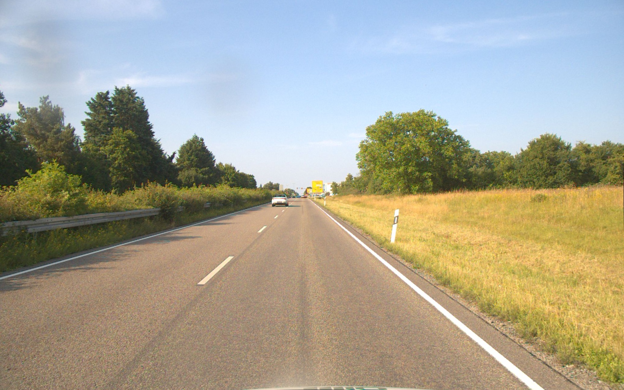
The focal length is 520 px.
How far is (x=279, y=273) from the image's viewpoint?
10.2m

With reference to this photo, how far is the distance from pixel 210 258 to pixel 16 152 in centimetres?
4070

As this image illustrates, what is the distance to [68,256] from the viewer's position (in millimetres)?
12690

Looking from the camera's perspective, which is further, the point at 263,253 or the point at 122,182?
the point at 122,182

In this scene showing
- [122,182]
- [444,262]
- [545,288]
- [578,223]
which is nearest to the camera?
[545,288]

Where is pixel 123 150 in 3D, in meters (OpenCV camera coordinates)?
(-27.56, -5.64, 74.68)

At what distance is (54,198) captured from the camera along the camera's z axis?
47.5 ft

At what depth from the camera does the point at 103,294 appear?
794 centimetres

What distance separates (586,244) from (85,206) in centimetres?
1435

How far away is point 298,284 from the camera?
8.94 m

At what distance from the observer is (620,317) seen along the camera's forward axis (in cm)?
646

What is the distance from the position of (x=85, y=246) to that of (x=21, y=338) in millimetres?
8982

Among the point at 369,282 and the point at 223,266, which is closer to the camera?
the point at 369,282

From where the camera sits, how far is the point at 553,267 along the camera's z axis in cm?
1190

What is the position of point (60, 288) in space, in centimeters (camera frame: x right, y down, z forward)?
(-408, 146, 834)

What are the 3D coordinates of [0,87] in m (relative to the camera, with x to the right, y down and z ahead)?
(-28.77, -9.06, 47.70)

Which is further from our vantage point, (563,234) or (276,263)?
(563,234)

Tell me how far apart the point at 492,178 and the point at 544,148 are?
712cm

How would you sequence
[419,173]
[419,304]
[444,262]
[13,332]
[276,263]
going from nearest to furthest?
[13,332] < [419,304] < [444,262] < [276,263] < [419,173]

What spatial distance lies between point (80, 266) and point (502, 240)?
12022 millimetres

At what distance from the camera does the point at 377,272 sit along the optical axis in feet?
33.6

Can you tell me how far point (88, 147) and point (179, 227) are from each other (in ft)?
168

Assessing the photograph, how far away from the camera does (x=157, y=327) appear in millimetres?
5967
